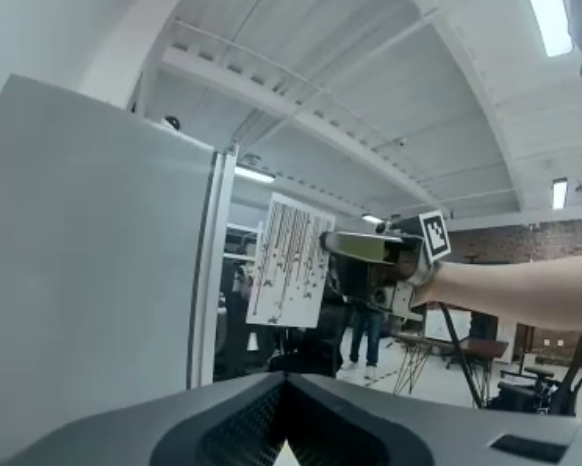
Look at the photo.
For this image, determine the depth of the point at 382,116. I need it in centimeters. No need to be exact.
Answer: ~240cm.
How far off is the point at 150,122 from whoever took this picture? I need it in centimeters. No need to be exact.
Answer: ~45cm.
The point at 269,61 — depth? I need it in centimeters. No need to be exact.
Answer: ~181cm.
